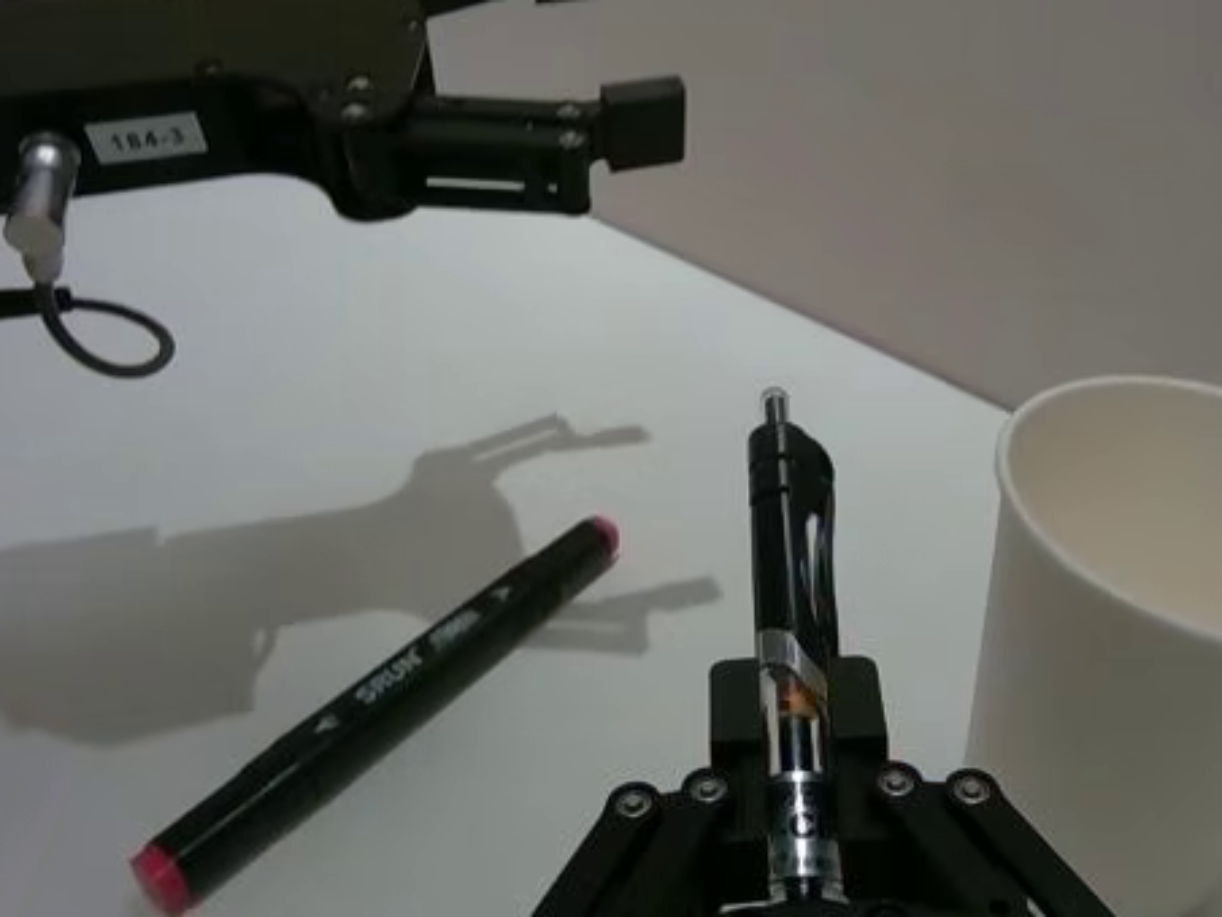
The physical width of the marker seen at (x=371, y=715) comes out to 2.0 cm.
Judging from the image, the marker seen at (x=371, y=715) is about 15.5 cm long.
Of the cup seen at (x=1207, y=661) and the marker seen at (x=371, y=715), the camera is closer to the cup.
